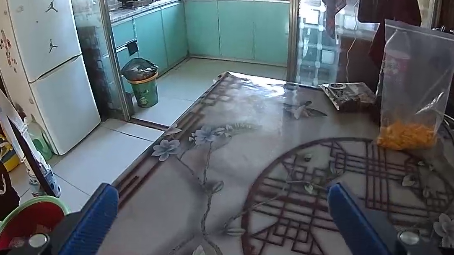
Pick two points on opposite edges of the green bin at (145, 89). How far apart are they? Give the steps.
Actual size ≈ 24.3 cm
Edges: (143, 79), (148, 107)
Size in the image = √((148 - 143)² + (107 - 79)²) = 28 px
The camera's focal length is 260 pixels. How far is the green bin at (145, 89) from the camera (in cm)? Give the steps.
Distance = focal length × actual size / size in the image = 260 × 24.3 / 28 = 225.6 cm
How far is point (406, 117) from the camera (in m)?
0.450
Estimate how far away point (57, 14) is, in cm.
135.3
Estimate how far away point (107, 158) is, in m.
1.603
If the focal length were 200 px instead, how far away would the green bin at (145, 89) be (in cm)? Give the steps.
Distance = focal length × actual size / size in the image = 200 × 24.3 / 28 = 173.6 cm
